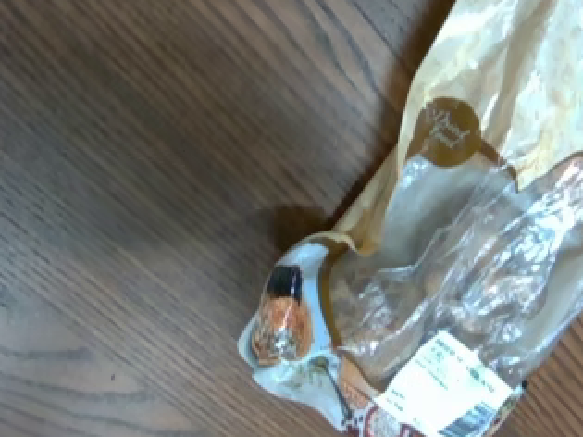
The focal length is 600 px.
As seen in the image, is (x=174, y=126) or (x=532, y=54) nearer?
(x=532, y=54)

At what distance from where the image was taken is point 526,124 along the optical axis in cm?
19.1

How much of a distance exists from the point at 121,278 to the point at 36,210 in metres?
0.039

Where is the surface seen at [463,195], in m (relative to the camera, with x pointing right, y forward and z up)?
(0.058, 0.204, 0.008)

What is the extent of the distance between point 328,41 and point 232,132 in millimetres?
46

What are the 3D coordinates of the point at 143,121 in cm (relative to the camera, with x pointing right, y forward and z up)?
(-5.1, 21.2, 3.4)

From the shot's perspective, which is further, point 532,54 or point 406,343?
point 406,343

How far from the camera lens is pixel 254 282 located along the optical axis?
0.235m

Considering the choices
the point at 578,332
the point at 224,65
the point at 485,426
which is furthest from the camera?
the point at 578,332

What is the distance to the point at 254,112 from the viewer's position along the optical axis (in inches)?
8.41

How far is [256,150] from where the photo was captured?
21.8 centimetres

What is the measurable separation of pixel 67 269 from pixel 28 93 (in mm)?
65

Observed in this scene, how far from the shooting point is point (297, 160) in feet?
0.724

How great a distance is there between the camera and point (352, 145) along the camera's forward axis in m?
0.220

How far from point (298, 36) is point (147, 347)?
133 mm

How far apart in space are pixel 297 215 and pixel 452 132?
64mm

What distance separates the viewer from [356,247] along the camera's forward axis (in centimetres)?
21.4

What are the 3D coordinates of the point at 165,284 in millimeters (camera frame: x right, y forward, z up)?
(-48, 232, -25)

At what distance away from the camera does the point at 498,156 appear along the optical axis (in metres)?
0.195

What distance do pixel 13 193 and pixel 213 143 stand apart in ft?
0.241

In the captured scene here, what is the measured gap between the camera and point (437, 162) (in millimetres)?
205

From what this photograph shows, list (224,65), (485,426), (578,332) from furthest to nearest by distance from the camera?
(578,332) → (485,426) → (224,65)

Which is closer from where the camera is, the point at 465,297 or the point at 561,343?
the point at 465,297
